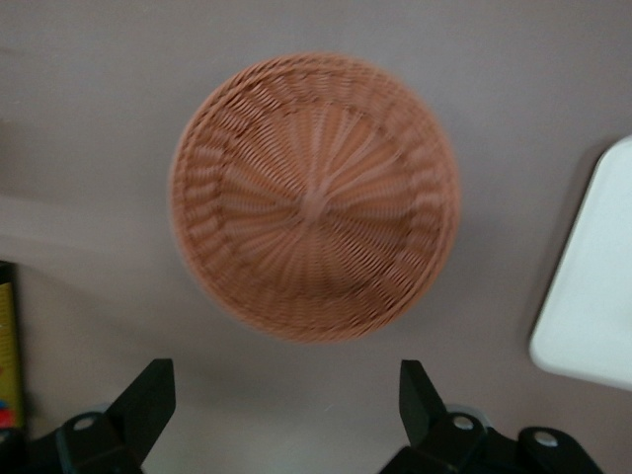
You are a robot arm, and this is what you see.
Of the spot at 261,424 and the spot at 560,189, the shallower in depth is the spot at 560,189.
The distance separating the spot at 545,244 and the spot at 250,144 is roughly 342 mm.
Measured from the camera, the spot at 189,29 is 408 mm away.
